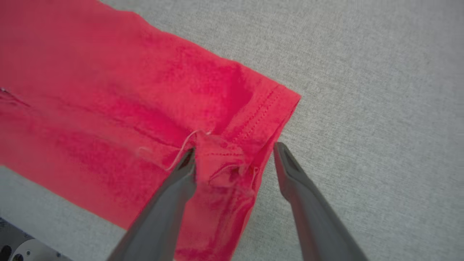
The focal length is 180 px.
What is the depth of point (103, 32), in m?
0.132
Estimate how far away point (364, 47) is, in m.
0.137
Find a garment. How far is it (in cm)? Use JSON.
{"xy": [120, 96], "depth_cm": 12.6}
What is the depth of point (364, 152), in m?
0.124
